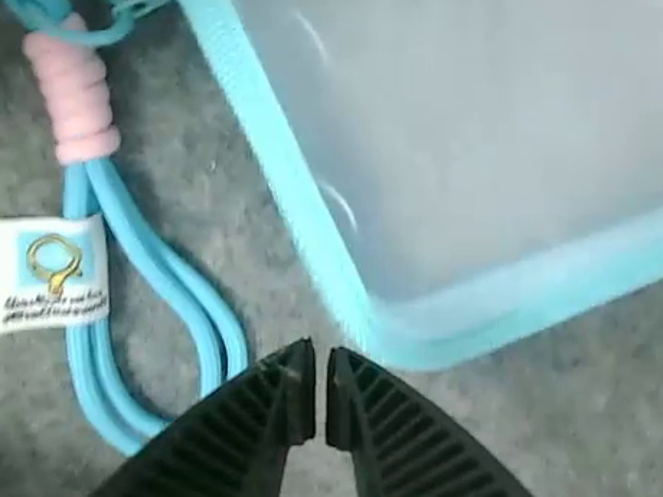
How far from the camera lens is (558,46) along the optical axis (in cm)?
16.4

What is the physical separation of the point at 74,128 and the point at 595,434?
6.84 inches

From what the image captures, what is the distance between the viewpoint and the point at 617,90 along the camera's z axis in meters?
0.17

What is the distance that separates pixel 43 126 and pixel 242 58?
5.4 centimetres

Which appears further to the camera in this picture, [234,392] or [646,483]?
[646,483]

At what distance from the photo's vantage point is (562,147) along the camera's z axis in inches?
6.74

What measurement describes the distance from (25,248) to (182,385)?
0.06 meters

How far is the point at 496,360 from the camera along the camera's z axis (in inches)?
7.49

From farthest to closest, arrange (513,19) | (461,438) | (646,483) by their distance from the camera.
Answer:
(646,483) > (513,19) > (461,438)

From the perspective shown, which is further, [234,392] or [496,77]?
[496,77]

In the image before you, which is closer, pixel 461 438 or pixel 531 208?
pixel 461 438

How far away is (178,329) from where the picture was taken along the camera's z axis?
18.8cm

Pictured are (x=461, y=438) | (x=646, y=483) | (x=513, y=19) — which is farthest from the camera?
(x=646, y=483)

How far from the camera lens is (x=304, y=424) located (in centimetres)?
12.3

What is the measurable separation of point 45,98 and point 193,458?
0.368ft

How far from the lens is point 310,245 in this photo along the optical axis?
0.585 feet

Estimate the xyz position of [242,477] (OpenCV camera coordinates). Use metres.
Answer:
(-0.013, 0.034, 0.096)

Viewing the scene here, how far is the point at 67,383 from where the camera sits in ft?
0.64

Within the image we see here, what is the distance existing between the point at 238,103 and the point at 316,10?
0.099 ft

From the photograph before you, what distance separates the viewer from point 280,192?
175 mm

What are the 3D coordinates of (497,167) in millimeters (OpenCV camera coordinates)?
(45, -22, 173)

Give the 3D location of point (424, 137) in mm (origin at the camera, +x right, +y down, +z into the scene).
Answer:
(25, -29, 171)

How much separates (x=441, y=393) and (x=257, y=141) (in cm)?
9.2
